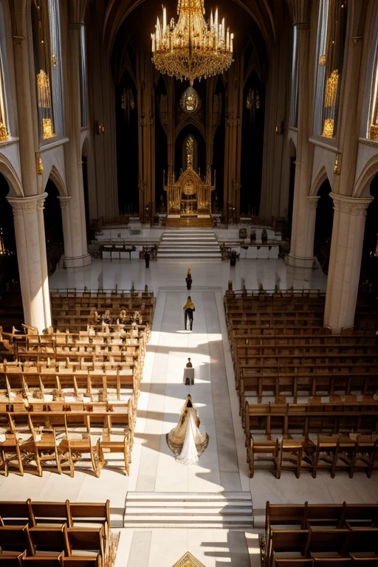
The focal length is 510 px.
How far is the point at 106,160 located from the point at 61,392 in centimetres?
2409

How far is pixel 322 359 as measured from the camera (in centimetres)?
1455

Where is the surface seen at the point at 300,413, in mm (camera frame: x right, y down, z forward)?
(2483, 2895, 11453)

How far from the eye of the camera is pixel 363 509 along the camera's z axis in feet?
27.8

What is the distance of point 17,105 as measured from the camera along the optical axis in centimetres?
1606

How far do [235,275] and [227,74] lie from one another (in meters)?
16.2

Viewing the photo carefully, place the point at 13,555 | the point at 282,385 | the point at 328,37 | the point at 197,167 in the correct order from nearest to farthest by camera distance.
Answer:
the point at 13,555 < the point at 282,385 < the point at 328,37 < the point at 197,167

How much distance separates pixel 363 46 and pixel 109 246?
60.1ft

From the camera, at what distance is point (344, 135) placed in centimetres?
1672

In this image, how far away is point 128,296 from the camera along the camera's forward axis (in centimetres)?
2144

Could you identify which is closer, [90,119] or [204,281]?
[204,281]

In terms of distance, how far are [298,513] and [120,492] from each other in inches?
142

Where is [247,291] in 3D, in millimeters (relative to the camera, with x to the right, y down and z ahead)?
(2636, 381, 23016)

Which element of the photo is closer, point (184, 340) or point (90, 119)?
point (184, 340)

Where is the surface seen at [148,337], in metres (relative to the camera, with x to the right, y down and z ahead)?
(-1.39, 1.83, 17.33)

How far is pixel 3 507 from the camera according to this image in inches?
332

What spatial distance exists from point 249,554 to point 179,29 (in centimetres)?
1502

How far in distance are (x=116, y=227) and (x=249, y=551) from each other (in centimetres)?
2776

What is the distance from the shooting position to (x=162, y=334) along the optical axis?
18312mm

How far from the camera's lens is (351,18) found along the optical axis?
15898 mm

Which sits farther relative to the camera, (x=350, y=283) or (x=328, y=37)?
(x=328, y=37)

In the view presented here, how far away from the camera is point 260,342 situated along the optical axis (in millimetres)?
15547

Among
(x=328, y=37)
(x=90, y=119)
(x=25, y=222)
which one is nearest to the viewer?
(x=25, y=222)
